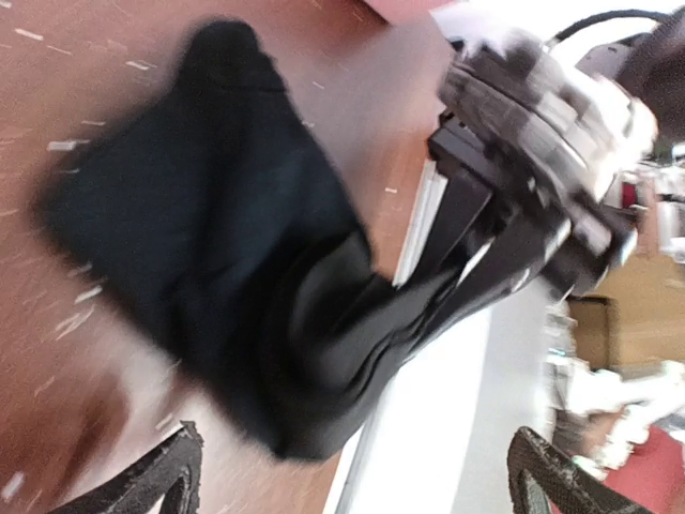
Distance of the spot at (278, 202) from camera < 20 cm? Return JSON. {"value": true}
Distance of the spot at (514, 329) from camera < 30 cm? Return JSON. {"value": false}
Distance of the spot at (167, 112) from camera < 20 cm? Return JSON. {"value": true}
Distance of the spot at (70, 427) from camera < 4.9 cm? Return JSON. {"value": false}
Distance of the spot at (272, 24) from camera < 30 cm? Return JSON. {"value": true}
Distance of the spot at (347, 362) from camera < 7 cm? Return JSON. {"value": false}
